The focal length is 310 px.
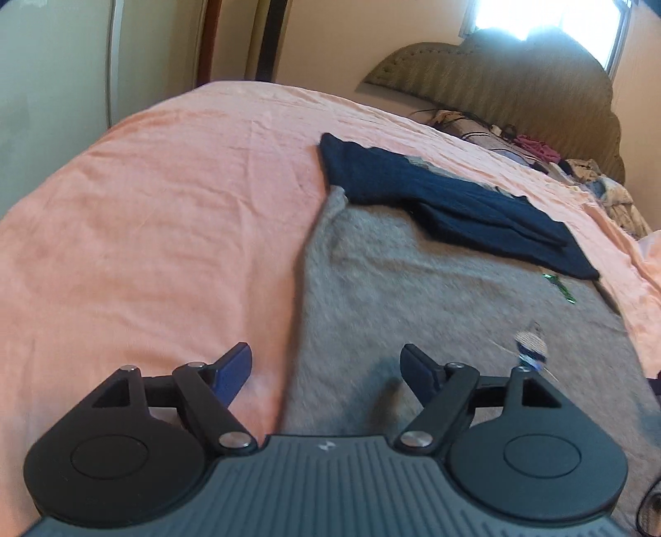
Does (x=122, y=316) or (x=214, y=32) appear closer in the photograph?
(x=122, y=316)

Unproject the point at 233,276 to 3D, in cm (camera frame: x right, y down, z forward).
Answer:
(-5.6, 0.1, 17.9)

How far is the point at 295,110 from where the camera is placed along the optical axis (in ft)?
1.543

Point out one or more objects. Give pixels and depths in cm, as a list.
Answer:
- padded headboard (516, 82): 112.5 cm
- bed (144, 214): 19.8 cm
- grey garment (434, 298): 20.7 cm

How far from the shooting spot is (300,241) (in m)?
0.219

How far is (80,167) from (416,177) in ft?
1.207

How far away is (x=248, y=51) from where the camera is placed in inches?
37.59

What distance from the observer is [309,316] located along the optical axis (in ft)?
0.560

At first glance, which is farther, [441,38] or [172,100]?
[441,38]

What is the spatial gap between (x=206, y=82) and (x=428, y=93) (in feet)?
3.463

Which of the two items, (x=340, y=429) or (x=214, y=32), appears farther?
(x=214, y=32)

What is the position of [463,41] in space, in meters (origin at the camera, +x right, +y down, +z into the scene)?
(0.651, -1.105, 1.035)

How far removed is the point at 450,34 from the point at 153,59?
125.9 centimetres

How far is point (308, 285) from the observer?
0.186m

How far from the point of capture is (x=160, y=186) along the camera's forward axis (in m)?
0.227

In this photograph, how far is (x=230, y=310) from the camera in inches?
6.34

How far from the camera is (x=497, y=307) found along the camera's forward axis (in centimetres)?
21.6

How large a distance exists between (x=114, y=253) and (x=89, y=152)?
194mm
